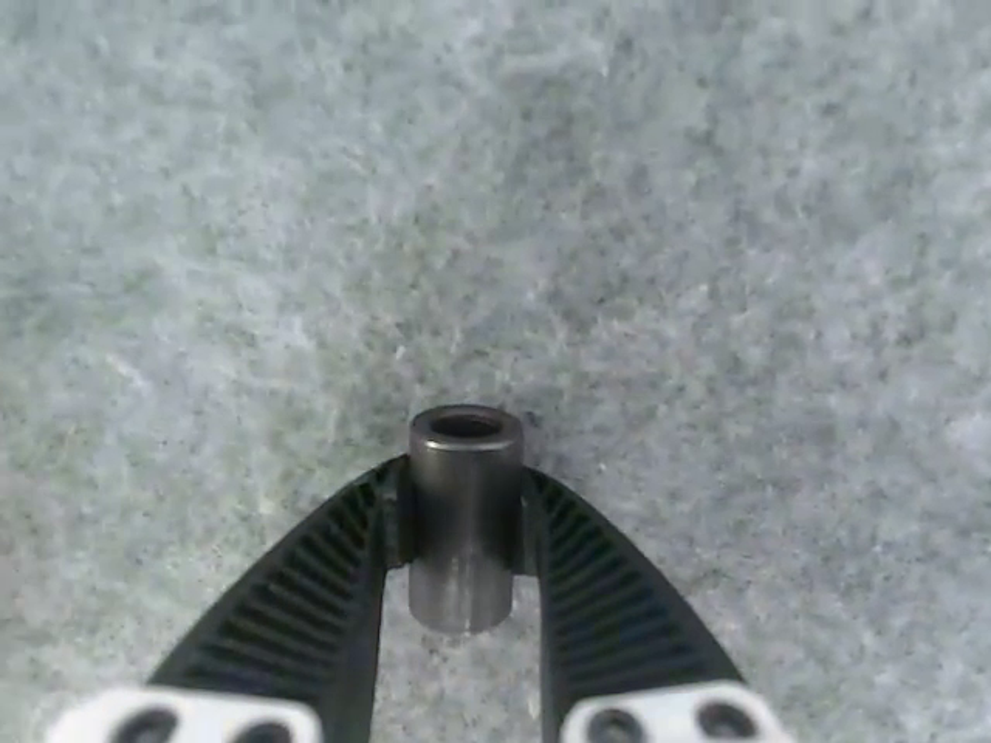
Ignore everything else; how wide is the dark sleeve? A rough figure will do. 18 millimetres
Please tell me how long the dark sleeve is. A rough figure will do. 37 millimetres
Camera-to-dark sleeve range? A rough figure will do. 110 millimetres
